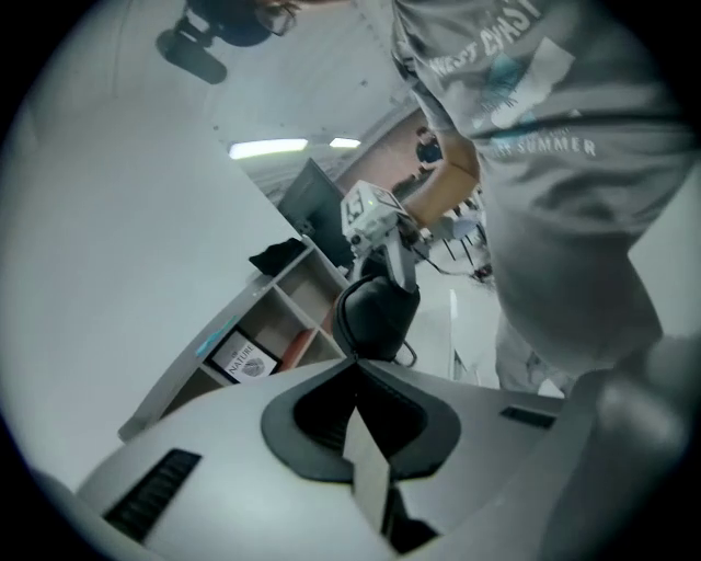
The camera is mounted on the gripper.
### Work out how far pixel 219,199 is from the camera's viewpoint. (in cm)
54.0 cm.

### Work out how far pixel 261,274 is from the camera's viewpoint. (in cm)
58.8 cm.

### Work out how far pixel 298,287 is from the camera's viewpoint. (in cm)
70.1 cm.

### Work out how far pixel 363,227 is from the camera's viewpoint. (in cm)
25.6 cm.

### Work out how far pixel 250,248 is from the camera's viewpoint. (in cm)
59.6 cm.

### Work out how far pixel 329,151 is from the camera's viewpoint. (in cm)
334.0 cm.

